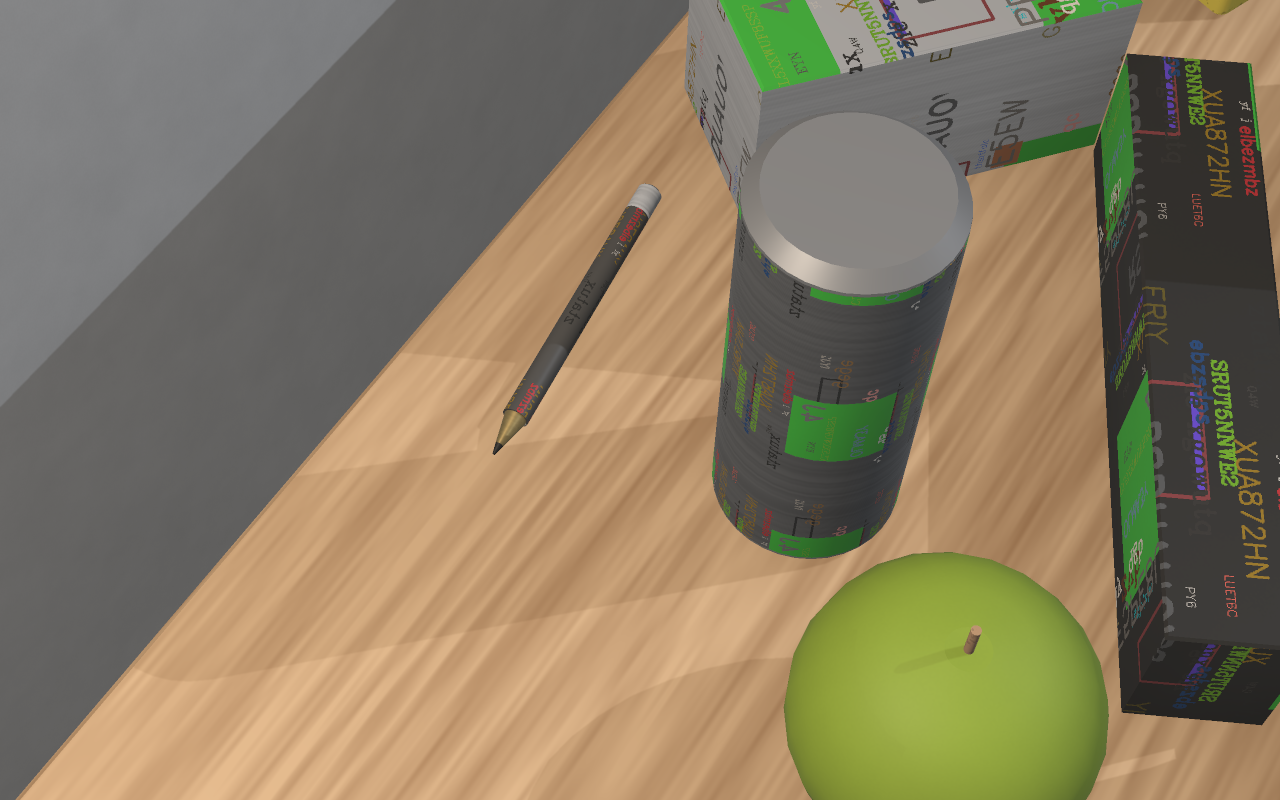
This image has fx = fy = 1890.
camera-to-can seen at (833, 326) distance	42.6 centimetres
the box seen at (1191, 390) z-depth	50.2 centimetres
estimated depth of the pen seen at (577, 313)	56.0 centimetres
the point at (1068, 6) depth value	55.0 centimetres
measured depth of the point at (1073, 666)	43.9 centimetres
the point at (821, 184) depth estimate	42.6 centimetres
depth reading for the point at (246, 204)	99.2 centimetres
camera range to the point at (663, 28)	139.6 centimetres
